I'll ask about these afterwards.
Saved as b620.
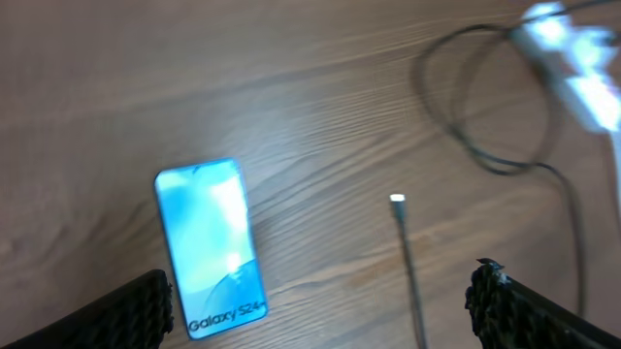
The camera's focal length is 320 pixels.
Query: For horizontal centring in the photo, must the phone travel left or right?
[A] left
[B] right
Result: B
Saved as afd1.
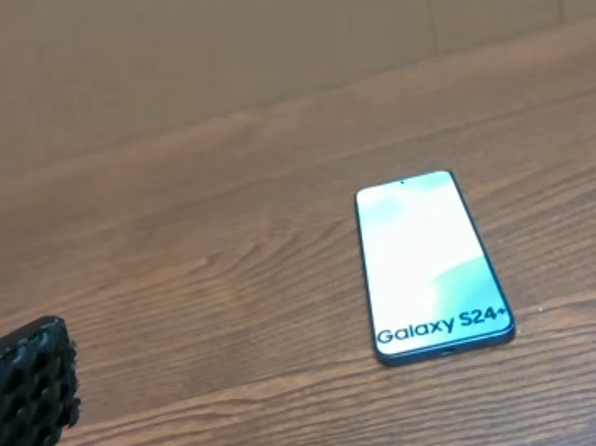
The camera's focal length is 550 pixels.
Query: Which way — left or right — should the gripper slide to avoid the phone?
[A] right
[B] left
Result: B
